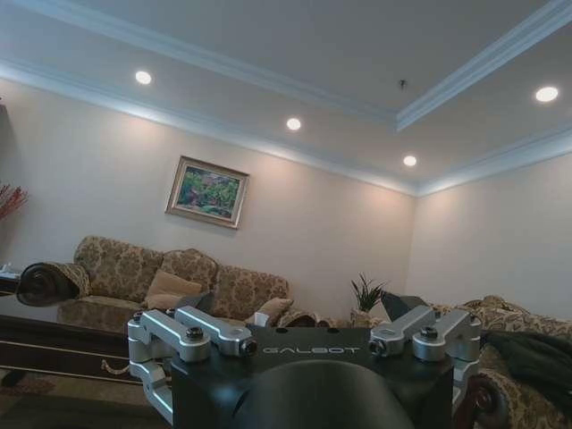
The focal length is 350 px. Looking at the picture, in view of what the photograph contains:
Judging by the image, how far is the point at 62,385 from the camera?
82.73 inches

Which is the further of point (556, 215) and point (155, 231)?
point (155, 231)

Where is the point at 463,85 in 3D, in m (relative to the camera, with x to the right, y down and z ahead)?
(1.379, -1.005, 2.631)

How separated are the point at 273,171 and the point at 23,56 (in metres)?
2.762

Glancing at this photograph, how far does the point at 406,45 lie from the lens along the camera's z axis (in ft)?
8.145

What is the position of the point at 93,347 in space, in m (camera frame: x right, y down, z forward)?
(-0.806, 0.556, 1.486)

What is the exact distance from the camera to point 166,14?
2.650 metres

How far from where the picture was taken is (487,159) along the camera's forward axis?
359.0 centimetres

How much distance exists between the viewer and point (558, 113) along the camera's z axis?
8.893 feet

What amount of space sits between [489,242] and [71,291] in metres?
3.663

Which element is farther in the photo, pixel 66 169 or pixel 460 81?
pixel 66 169

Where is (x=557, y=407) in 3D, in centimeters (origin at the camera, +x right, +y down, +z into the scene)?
(102.9, 71.2, 129.9)

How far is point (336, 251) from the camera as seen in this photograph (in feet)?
13.783

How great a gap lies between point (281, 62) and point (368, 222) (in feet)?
7.460

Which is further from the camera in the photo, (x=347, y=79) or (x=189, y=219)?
(x=189, y=219)

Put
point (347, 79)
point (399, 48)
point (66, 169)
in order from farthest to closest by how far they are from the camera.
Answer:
point (66, 169), point (347, 79), point (399, 48)

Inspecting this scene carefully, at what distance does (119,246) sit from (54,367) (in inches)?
78.95

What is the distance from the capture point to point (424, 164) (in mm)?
4105

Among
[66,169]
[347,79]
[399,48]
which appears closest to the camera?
[399,48]

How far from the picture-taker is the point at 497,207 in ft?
10.969

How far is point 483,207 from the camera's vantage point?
3522 millimetres

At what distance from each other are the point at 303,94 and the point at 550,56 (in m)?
1.818

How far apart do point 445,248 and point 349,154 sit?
1.544 meters
